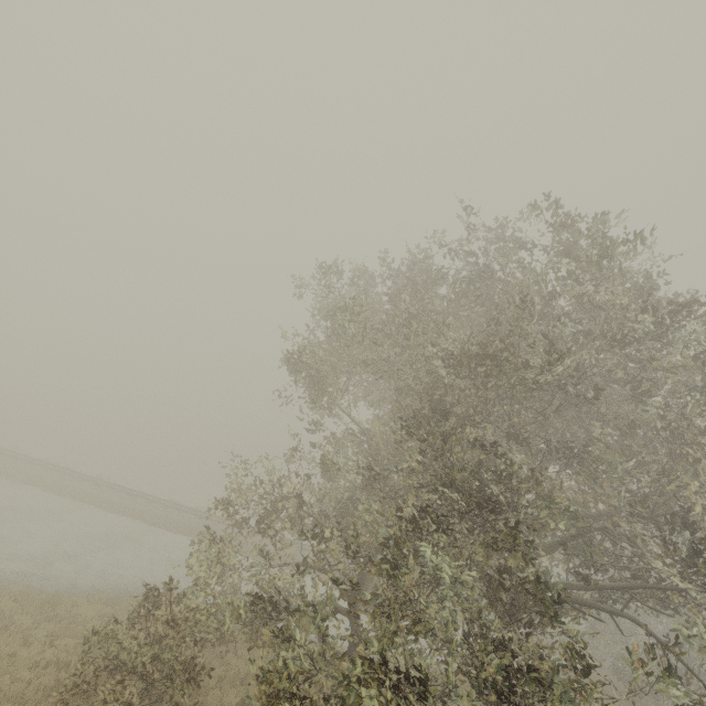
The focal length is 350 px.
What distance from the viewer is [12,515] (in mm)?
20016

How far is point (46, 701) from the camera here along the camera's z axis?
8.87m

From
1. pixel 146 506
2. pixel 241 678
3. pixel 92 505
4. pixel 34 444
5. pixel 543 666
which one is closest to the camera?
pixel 543 666

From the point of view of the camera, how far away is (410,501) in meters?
7.23

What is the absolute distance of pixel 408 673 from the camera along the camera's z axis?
6074 mm

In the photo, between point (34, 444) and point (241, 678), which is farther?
point (34, 444)

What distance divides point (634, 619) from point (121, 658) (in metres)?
12.8

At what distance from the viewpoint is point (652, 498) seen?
9281 millimetres

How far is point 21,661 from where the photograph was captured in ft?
30.4

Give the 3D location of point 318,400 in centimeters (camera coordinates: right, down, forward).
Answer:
(-129, 179, 1314)

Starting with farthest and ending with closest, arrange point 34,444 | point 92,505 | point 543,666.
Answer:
1. point 34,444
2. point 92,505
3. point 543,666

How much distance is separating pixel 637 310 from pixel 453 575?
24.1ft

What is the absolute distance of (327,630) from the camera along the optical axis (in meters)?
7.12

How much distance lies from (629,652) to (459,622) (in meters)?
23.6

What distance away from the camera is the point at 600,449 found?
27.5ft

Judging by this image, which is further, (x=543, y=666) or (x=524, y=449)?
(x=524, y=449)

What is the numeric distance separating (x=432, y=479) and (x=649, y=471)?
15.9 ft

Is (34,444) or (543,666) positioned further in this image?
(34,444)
